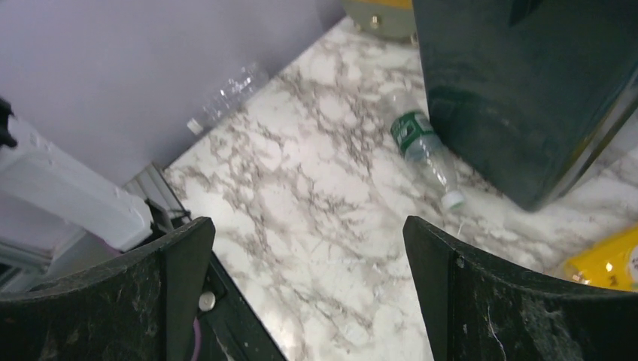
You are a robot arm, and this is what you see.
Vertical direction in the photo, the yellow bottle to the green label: up.
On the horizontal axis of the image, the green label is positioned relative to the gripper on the right.
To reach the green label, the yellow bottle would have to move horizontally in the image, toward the left.
